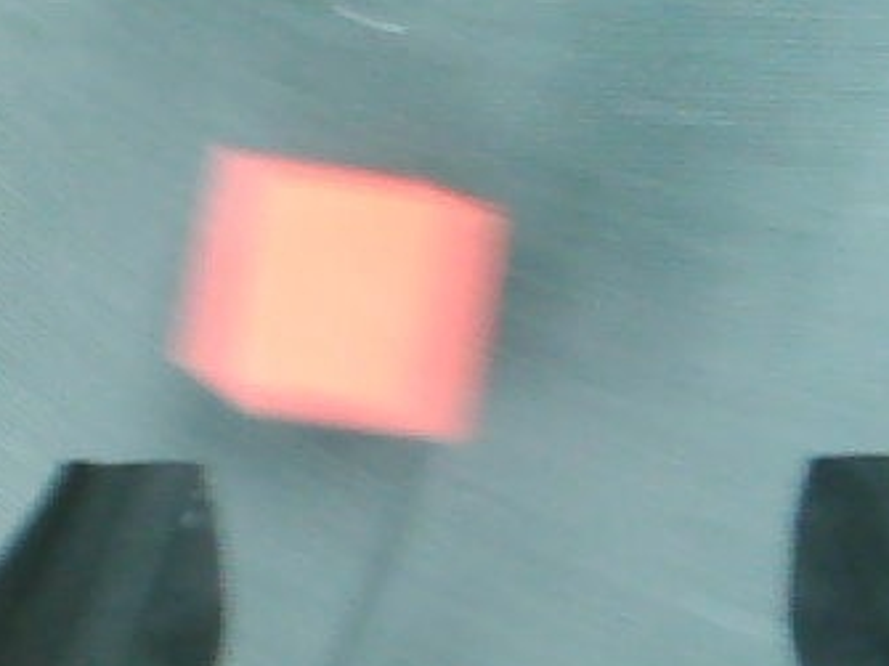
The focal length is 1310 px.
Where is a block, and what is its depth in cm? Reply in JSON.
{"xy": [341, 290], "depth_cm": 19.5}
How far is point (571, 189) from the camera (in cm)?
22.2
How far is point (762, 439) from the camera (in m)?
0.223
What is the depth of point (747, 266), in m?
0.223
